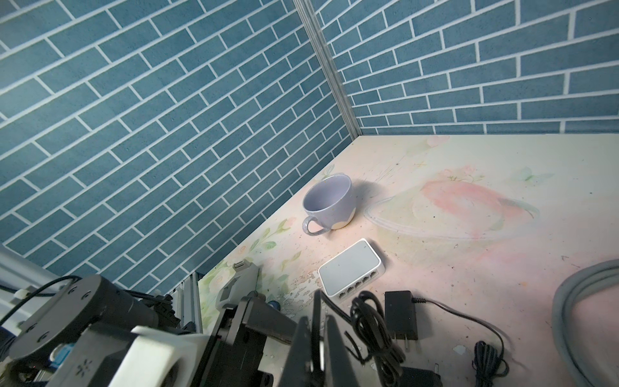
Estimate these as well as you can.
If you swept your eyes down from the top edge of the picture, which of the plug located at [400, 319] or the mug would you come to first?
The mug.
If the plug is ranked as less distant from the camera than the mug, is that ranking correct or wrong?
Correct.
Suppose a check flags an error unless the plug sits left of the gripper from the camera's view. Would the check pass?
No.
